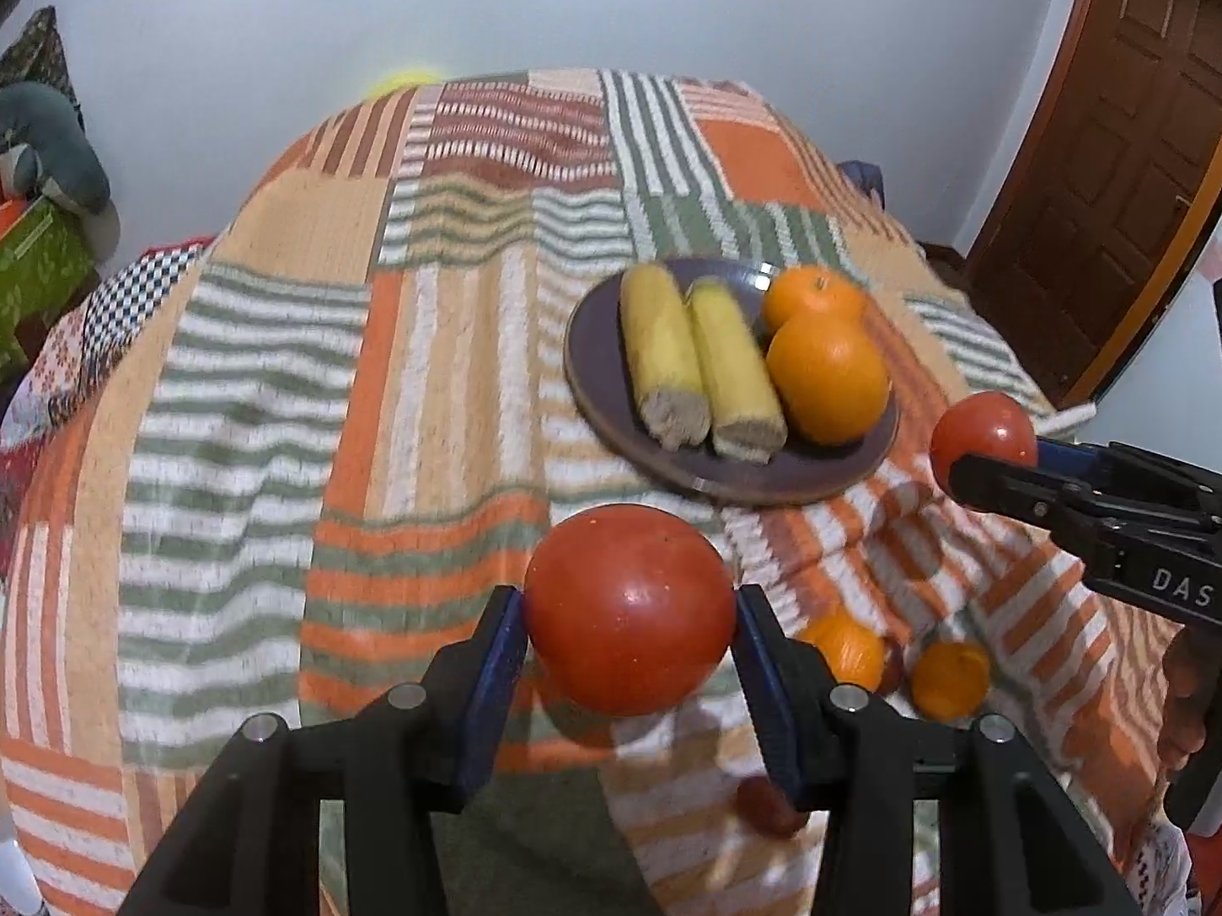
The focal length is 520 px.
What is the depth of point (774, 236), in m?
0.409
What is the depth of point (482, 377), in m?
0.255
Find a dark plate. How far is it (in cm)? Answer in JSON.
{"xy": [605, 395], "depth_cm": 25.4}
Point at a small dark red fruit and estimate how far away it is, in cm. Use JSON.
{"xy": [769, 808], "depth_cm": 13.7}
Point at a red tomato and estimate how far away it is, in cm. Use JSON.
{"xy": [630, 607], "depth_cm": 9.7}
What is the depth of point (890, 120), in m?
1.279
